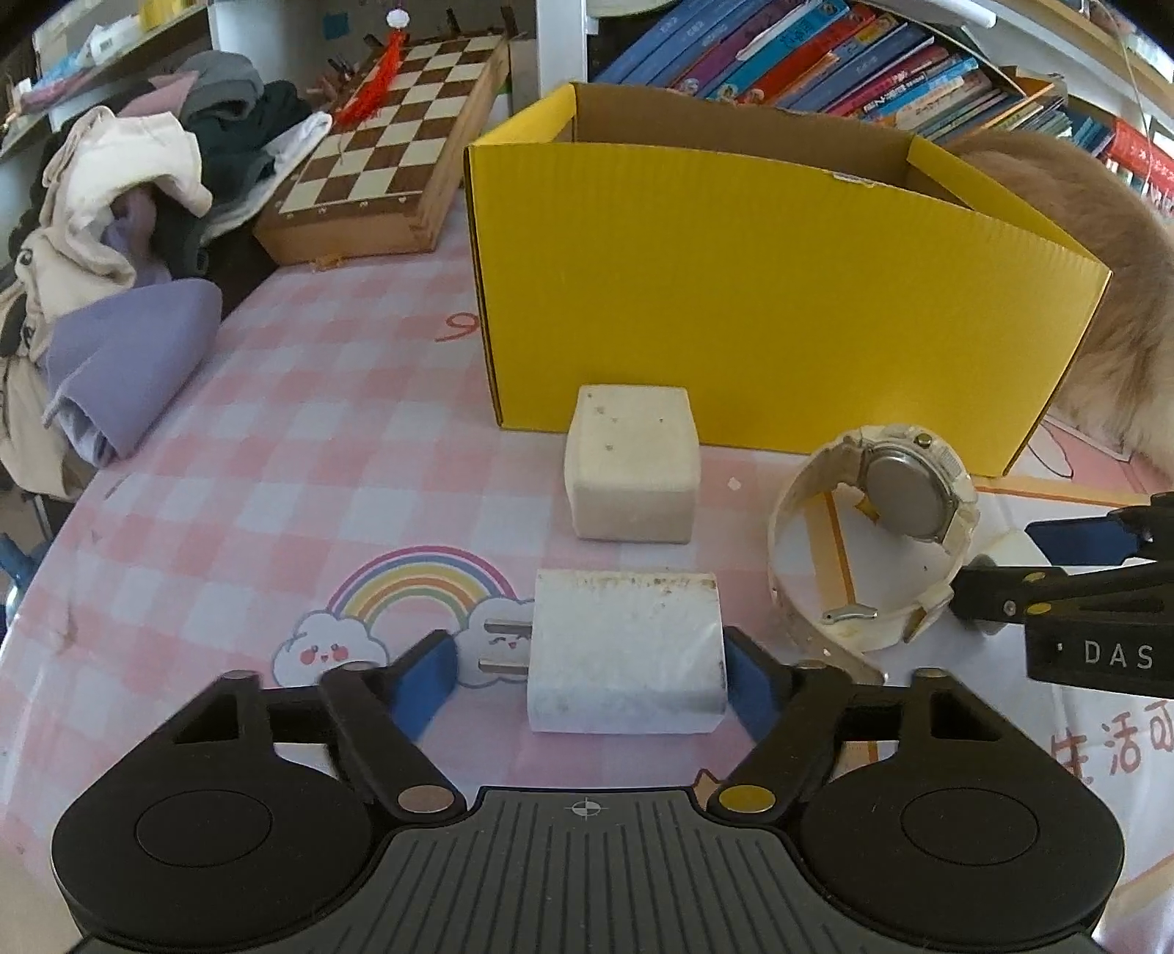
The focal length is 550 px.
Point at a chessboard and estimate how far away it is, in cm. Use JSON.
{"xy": [388, 153], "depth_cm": 32.9}
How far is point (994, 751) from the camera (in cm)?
5.7
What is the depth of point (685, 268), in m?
0.16
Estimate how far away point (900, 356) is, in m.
0.17
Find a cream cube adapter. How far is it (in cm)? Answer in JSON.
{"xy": [632, 461], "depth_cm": 17.7}
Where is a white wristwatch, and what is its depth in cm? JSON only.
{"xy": [872, 543], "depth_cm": 18.8}
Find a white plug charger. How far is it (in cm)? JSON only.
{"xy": [624, 652], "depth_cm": 13.4}
